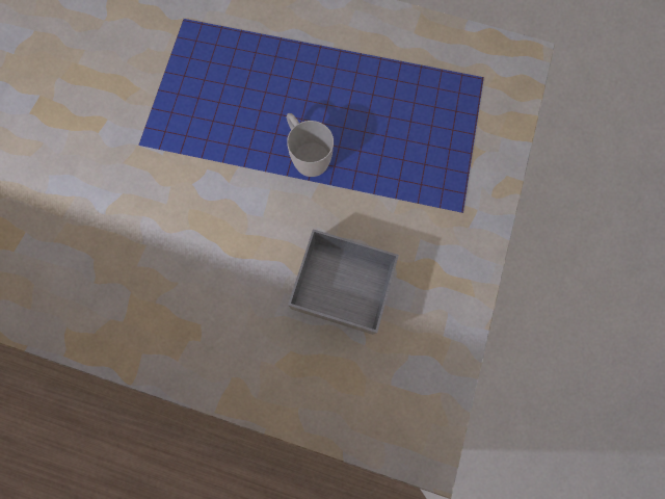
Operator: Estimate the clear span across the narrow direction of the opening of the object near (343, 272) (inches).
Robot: 4.6
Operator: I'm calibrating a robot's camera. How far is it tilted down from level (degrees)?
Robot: 76
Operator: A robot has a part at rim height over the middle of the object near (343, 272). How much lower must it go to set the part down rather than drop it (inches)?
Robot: 2.5
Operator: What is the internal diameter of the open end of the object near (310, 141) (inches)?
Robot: 2.8
